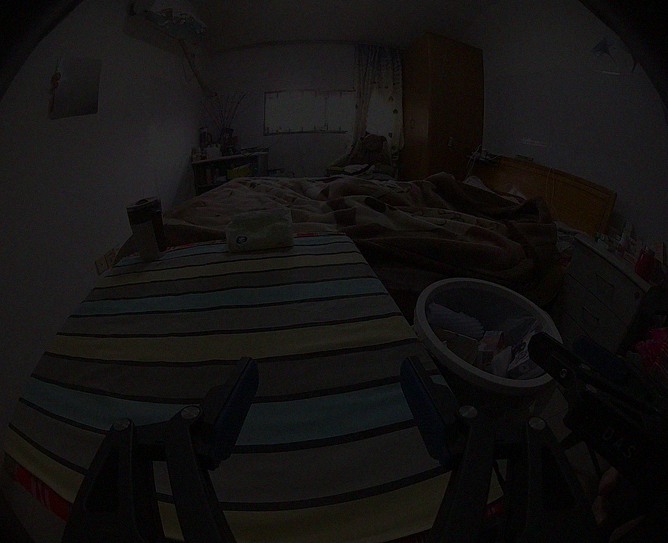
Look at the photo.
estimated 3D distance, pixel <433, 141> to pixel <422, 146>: 16.1 centimeters.
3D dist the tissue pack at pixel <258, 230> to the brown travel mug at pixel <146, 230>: 24.7 centimeters.
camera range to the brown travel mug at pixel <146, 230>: 41.9 centimeters.
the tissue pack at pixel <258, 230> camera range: 50.0 centimeters.
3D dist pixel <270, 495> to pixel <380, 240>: 60.3 centimeters.
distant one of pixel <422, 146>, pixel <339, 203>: Pixel <422, 146>.
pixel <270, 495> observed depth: 13.9 centimeters.
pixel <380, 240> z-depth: 64.6 centimeters.
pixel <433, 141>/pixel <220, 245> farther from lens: Pixel <433, 141>.
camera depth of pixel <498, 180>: 148.8 centimeters.
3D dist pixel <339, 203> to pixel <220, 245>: 49.9 centimeters.
